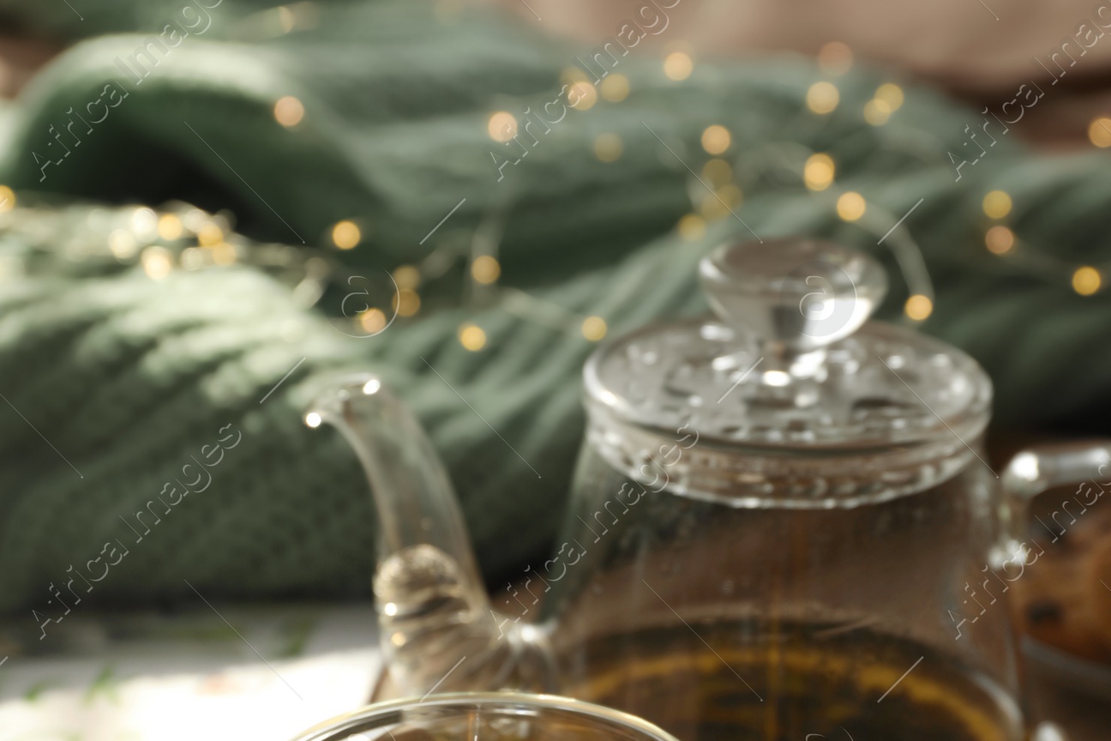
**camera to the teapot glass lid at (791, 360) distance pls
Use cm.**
About 61.6 cm from the camera.

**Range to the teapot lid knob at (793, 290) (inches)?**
Looks like 23.8 in.

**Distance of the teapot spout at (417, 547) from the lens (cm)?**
About 64.6 cm.

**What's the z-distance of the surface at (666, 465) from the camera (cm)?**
Close to 60.7 cm.

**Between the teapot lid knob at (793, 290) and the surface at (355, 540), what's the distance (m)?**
Around 0.194 m.

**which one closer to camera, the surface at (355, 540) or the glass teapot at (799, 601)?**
The nearer one is the glass teapot at (799, 601).

